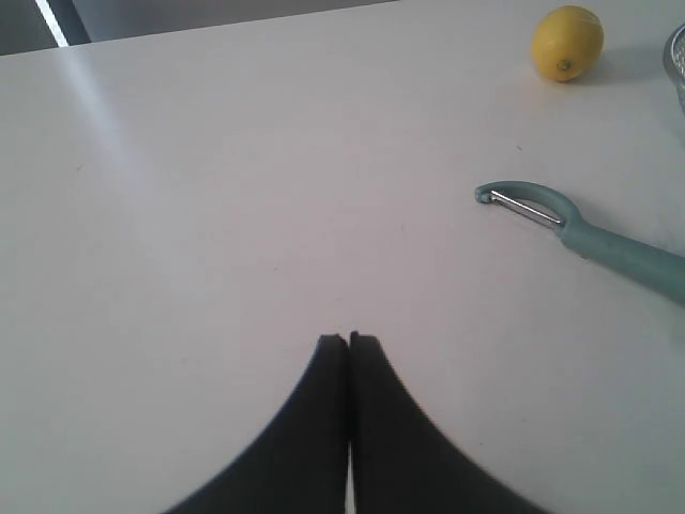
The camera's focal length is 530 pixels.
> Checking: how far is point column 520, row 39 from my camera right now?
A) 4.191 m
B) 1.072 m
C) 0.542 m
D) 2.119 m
C
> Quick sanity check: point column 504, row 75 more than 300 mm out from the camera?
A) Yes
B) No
A
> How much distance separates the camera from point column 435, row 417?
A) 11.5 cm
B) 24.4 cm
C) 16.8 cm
B
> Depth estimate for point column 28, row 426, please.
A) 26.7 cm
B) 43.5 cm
A
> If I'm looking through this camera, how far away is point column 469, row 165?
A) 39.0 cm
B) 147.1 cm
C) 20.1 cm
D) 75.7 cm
A
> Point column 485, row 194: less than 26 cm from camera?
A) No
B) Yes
A
